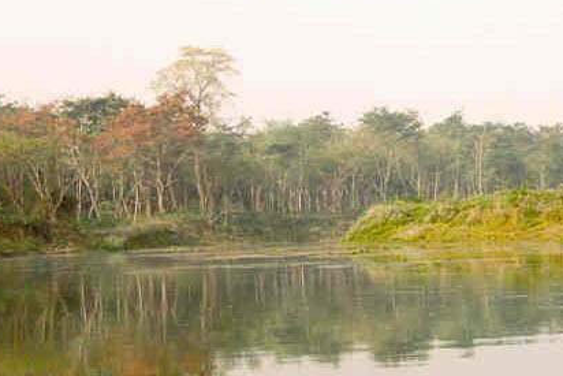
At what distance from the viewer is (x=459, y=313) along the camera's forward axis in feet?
53.4

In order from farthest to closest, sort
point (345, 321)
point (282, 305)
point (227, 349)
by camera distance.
1. point (282, 305)
2. point (345, 321)
3. point (227, 349)

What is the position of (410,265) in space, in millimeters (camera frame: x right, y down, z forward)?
(4055, 2448, 29962)

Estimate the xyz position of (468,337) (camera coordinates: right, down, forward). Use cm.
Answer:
(264, 211, 1350)

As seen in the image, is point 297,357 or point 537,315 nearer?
point 297,357

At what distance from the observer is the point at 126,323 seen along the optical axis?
56.9 ft

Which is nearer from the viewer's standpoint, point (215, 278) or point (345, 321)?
point (345, 321)

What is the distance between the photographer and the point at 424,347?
1267 centimetres

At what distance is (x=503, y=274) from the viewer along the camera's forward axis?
24177mm

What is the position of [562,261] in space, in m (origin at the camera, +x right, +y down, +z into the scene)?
(8.20, 2.16, 27.88)

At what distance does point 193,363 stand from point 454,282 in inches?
449

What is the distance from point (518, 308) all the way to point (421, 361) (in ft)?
18.6

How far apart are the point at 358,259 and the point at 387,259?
6.40 ft

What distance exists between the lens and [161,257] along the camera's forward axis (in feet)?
166

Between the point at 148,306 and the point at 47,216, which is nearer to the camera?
the point at 148,306

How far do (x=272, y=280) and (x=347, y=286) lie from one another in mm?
3729

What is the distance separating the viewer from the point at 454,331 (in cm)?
1416

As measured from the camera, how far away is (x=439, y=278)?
939 inches

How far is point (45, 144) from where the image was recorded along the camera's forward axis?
258 ft

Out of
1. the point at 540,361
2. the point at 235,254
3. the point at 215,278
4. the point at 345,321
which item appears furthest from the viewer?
the point at 235,254

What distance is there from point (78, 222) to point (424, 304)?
2525 inches

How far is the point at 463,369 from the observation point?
10.8 m

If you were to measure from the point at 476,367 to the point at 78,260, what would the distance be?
147ft
